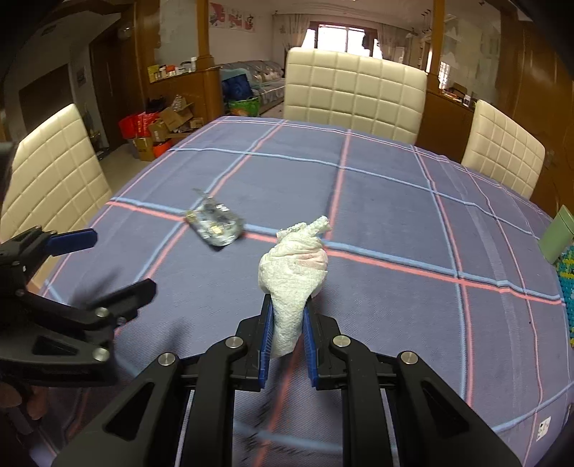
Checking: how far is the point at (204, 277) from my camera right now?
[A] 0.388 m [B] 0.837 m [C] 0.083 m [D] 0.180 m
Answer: D
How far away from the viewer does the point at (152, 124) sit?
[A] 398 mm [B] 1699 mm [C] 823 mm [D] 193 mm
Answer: B
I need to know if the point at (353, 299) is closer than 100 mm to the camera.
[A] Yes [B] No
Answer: B
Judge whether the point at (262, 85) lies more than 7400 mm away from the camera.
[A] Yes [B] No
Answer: B
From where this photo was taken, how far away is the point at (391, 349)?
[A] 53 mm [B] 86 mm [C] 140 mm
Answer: C
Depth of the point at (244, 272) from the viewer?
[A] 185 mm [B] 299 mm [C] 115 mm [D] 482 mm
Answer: A
